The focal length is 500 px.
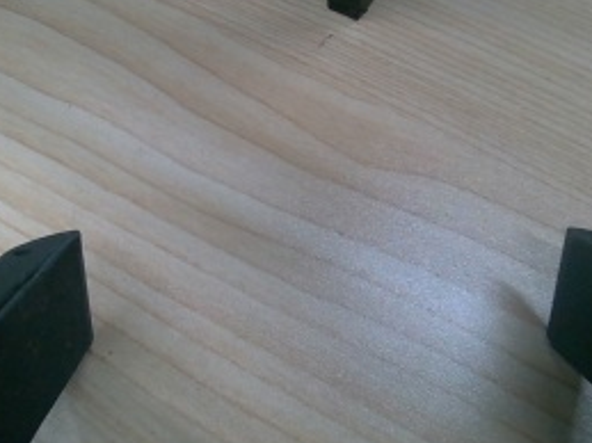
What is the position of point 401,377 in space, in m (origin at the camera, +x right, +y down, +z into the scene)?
(0.019, 0.029, 0.093)

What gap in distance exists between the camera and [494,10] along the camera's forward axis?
5.46 inches

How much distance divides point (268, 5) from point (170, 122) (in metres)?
0.047

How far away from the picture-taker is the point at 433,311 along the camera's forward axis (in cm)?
9.9

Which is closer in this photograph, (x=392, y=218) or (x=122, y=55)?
(x=392, y=218)

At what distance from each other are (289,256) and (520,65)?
8.0 centimetres

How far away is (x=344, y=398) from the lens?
0.091 m

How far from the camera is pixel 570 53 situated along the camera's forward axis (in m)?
0.131

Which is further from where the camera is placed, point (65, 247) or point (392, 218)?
point (392, 218)

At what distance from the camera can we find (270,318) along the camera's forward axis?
0.319 ft

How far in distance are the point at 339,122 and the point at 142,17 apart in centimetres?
6.5

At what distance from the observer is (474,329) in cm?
9.7

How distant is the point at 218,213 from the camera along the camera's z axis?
0.108 metres

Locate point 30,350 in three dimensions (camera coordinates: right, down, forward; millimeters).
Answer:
(-36, 17, 65)

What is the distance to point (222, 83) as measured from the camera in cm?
12.4

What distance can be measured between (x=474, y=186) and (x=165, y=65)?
8.2 centimetres

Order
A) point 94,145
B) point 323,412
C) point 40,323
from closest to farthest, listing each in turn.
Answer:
point 40,323, point 323,412, point 94,145

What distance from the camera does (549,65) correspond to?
5.09 inches

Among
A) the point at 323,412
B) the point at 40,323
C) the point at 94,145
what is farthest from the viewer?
the point at 94,145

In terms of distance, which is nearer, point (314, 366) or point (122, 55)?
point (314, 366)

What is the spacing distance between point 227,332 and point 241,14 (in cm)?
8.9

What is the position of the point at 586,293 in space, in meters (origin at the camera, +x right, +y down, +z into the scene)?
(0.044, 0.011, 0.077)

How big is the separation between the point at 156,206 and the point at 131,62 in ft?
0.147
